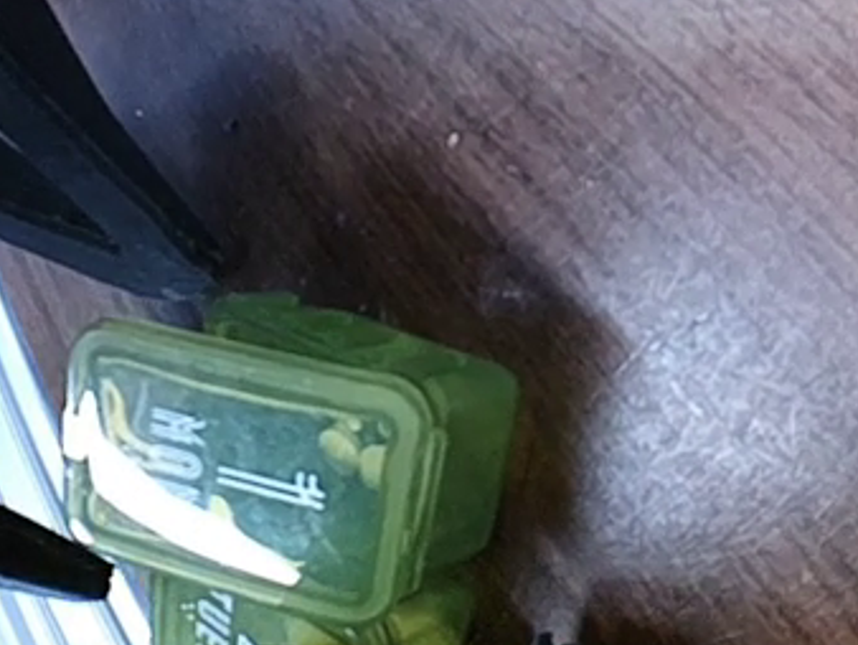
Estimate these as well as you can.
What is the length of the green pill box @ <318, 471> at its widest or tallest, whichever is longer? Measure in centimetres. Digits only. 5.1
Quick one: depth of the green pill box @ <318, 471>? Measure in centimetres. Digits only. 8.4
